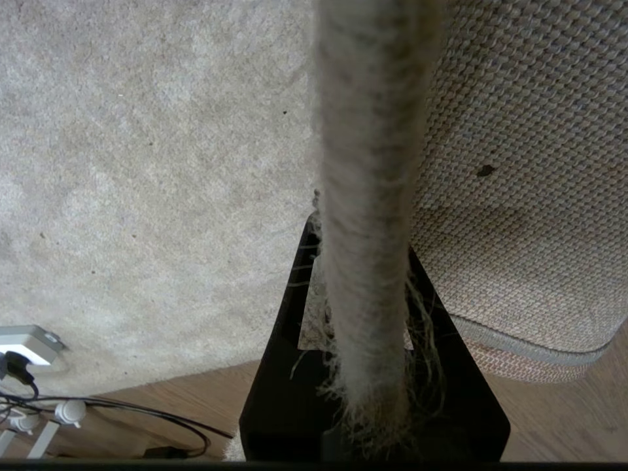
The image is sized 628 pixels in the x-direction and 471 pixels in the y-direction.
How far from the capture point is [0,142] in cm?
31.6

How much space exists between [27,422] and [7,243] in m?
0.568

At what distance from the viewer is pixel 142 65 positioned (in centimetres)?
25.3

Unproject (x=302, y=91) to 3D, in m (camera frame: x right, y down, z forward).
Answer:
(-0.007, -0.085, 0.252)

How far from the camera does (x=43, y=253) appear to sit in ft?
1.367

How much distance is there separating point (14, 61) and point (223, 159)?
140 millimetres

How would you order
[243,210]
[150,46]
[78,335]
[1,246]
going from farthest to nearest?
[78,335] > [1,246] > [243,210] > [150,46]

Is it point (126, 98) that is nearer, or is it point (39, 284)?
point (126, 98)

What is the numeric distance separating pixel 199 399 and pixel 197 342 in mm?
210

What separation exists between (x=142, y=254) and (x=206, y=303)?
8.6 centimetres

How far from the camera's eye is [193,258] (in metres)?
0.386

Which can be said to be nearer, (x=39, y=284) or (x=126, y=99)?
(x=126, y=99)

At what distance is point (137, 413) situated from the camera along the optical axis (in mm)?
775

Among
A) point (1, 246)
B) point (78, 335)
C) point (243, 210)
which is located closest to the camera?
point (243, 210)

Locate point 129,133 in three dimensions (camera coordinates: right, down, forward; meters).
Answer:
(-0.127, -0.070, 0.292)

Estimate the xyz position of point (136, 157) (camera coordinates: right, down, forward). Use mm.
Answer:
(-129, -57, 308)

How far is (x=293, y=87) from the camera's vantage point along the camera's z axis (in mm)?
250

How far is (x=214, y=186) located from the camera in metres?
0.317

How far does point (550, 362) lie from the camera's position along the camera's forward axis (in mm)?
210

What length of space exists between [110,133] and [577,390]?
534mm

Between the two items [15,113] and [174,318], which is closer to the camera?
[15,113]

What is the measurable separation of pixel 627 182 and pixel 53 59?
306mm

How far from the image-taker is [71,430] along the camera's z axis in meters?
0.946
